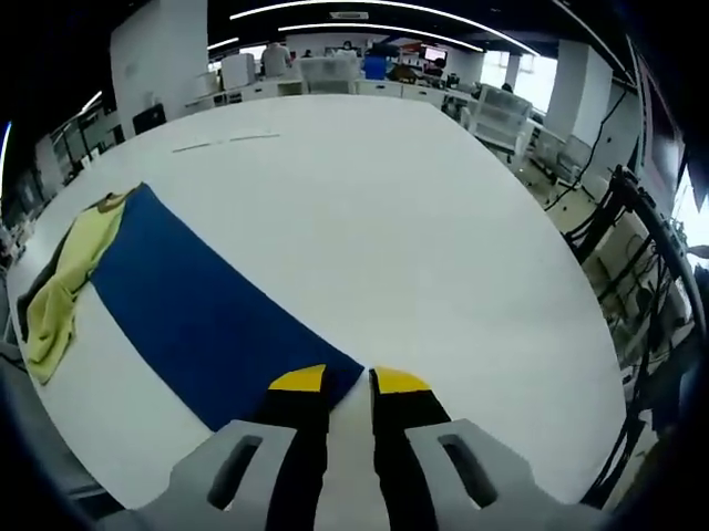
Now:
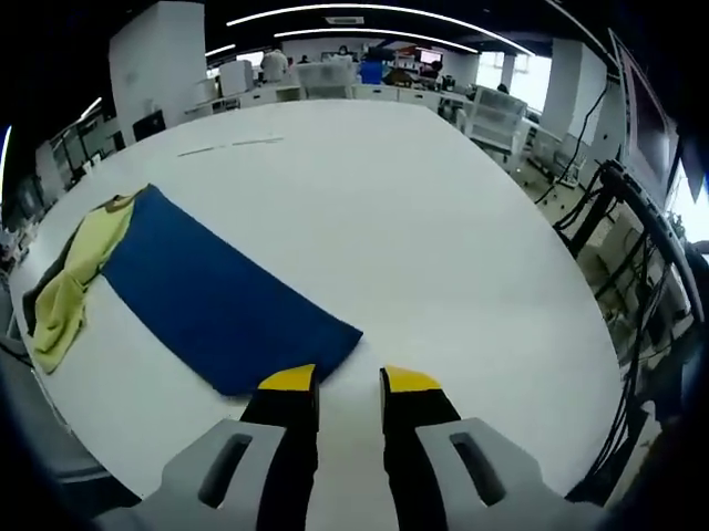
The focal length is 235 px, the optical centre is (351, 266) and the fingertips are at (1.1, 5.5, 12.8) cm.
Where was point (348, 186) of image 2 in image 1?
[346, 186]
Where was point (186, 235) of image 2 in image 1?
[174, 239]
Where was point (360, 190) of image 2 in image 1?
[359, 192]
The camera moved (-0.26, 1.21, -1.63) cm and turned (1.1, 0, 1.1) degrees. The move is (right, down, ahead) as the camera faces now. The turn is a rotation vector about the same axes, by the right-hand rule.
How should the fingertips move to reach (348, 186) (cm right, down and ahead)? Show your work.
In image 1: (346, 186)
Lens distortion: small
With the camera's turn undone = (346, 186) rotated by (-1.1, 0, -1.1) degrees = (345, 191)
Parallax in y = 191 - 186 = 5 px, too small to triangulate
Depth by eye ≈ 26.8 cm
Right of the camera ≈ -0.3 cm
Down from the camera ≈ -9.5 cm
Offset = (right, down, depth) - fingertips = (-0.3, -9.5, 26.8) - (1.1, 5.5, 12.8) = (-1.4, -15.0, 14.0) cm
Is that point where the fingertips would close? no
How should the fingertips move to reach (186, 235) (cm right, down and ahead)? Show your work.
In image 1: (174, 239)
Lens distortion: too large to triangulate
Depth by eye ≈ 20.4 cm
Right of the camera ≈ -17.5 cm
Down from the camera ≈ -3.3 cm
Offset = (right, down, depth) - fingertips = (-17.5, -3.3, 20.4) - (1.1, 5.5, 12.8) = (-18.6, -8.8, 7.6) cm
Is that point where the fingertips would close? no
